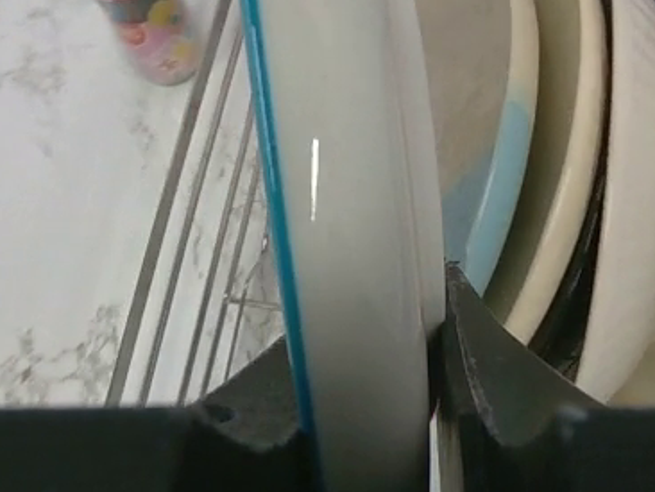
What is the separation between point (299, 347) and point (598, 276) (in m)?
0.148

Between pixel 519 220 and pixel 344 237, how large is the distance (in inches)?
6.12

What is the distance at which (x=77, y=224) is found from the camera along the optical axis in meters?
0.423

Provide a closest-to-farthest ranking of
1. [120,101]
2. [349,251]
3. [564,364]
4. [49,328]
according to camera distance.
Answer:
1. [349,251]
2. [564,364]
3. [49,328]
4. [120,101]

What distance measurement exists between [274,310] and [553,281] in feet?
0.718

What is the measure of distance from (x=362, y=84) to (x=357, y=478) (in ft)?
0.142

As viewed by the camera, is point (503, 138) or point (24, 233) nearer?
point (503, 138)

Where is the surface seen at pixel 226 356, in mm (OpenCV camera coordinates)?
(-54, 60, 398)

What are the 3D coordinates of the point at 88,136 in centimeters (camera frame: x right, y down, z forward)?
(-14.3, -6.7, 43.8)

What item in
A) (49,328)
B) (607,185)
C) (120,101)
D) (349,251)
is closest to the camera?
(349,251)

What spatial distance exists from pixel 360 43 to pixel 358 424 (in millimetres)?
42

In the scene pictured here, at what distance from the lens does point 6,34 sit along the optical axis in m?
0.460

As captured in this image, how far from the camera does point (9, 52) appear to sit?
0.456 meters

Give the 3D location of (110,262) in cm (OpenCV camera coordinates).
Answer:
(-12.2, 0.8, 41.6)

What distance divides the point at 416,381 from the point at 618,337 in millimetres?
154

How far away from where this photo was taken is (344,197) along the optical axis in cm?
7.4

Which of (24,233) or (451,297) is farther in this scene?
(24,233)

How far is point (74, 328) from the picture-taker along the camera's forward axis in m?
0.407

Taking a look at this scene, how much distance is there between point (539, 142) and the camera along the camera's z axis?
215 mm

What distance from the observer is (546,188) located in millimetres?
208

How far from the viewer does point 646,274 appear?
0.689 ft

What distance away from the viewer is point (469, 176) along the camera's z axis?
0.739 ft

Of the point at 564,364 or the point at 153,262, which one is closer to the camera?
the point at 564,364
